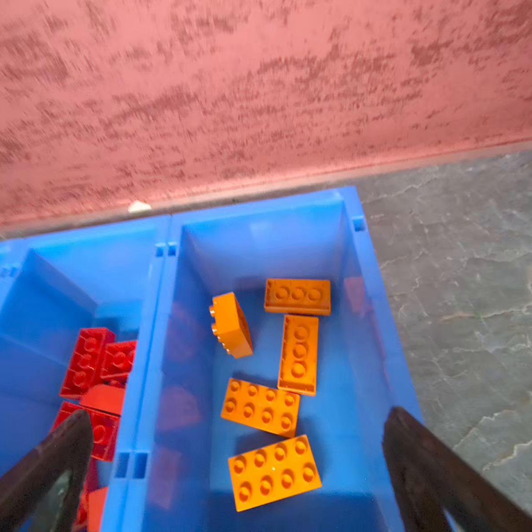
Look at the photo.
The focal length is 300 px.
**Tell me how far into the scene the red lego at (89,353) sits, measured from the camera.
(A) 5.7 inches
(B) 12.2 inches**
B

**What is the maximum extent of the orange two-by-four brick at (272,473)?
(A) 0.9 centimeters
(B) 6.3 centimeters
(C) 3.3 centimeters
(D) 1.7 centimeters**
B

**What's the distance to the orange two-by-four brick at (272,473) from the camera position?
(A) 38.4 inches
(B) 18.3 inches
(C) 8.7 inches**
C

